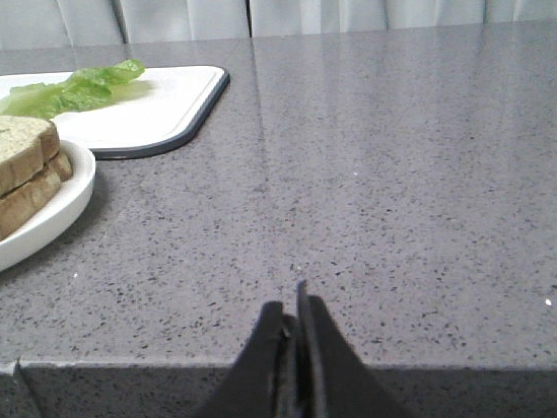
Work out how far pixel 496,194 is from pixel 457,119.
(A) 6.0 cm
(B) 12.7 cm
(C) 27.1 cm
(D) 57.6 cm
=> (B) 12.7 cm
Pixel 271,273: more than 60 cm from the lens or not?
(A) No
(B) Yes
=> (A) No
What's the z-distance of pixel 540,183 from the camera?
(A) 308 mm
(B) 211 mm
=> (A) 308 mm
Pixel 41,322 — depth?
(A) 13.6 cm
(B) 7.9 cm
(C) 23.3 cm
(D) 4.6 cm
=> (C) 23.3 cm
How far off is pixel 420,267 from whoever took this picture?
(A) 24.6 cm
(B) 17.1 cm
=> (A) 24.6 cm
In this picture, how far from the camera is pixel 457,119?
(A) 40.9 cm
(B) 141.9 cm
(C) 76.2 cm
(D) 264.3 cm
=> (A) 40.9 cm
